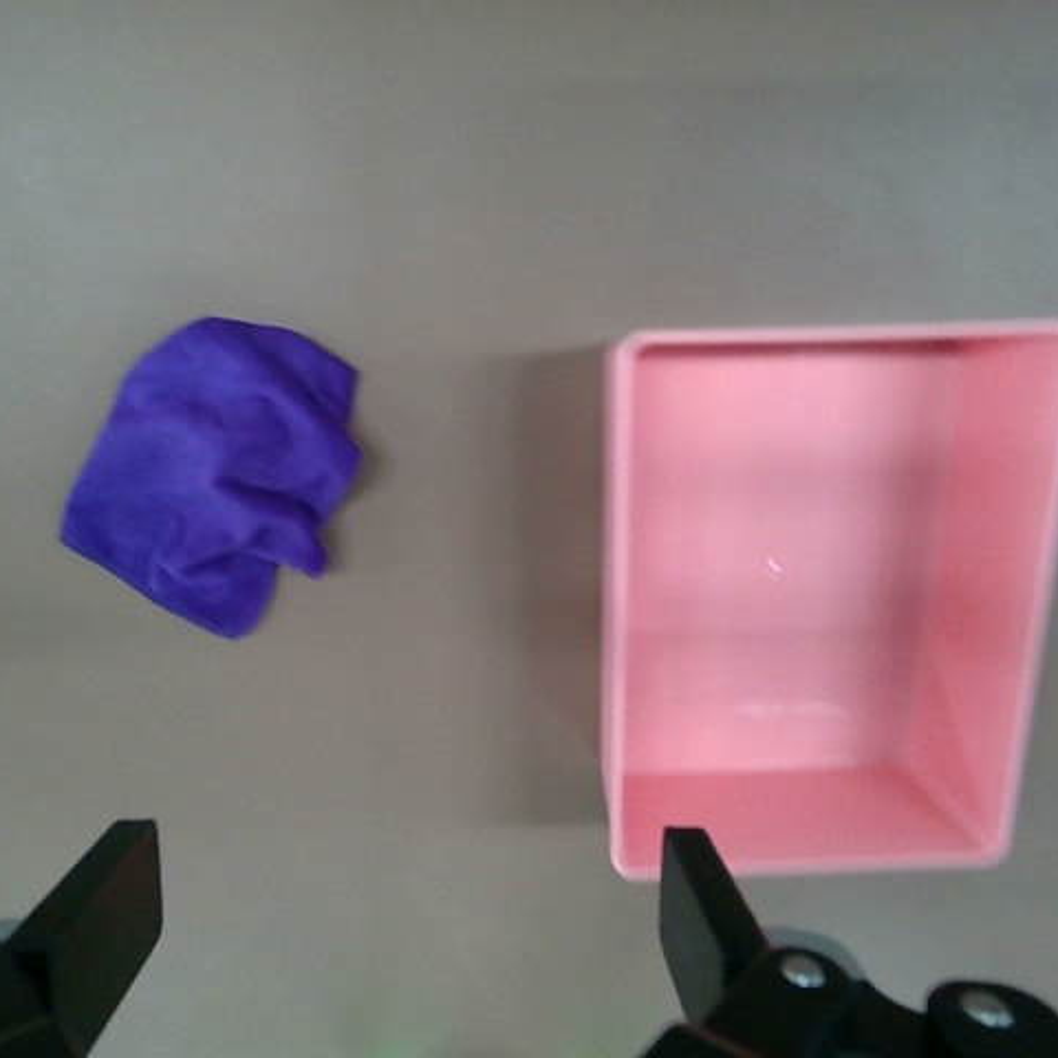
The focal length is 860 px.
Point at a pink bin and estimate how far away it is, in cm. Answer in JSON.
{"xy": [838, 501], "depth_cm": 55.5}
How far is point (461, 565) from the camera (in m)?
0.565
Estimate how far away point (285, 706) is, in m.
0.590
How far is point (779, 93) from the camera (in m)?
0.490
